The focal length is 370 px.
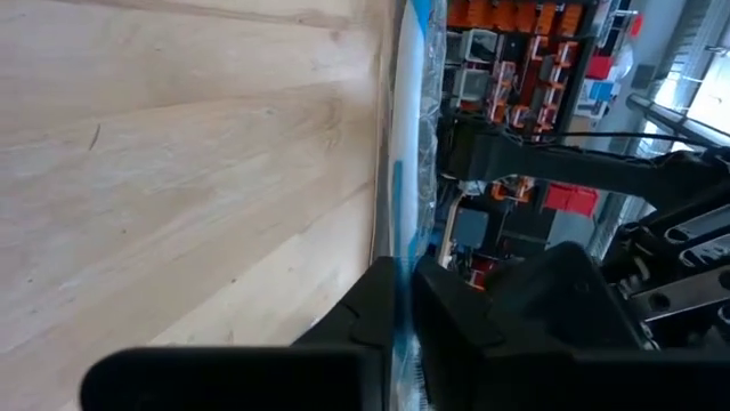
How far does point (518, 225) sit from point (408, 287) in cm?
431.7

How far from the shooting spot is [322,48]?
330 millimetres

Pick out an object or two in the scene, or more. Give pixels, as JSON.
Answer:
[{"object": "wrapped brush", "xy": [412, 103]}]

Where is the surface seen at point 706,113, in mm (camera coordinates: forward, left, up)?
(3371, -3137, 872)

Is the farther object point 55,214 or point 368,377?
point 55,214

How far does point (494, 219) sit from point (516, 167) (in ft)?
5.944

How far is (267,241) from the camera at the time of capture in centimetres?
32.5

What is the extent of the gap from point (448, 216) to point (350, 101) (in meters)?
1.855

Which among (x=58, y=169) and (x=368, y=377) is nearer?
(x=368, y=377)

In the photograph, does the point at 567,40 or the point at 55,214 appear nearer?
the point at 55,214

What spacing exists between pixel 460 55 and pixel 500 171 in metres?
1.687

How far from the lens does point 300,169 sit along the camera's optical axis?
0.346m

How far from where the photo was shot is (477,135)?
1.524ft

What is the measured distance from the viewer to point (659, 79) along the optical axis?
3.782m

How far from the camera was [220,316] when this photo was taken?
0.291 m

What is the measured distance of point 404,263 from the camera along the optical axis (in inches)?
3.79

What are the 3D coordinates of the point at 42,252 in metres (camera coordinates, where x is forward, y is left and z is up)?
(0.163, 0.145, -0.020)

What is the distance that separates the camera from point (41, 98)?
0.488 feet
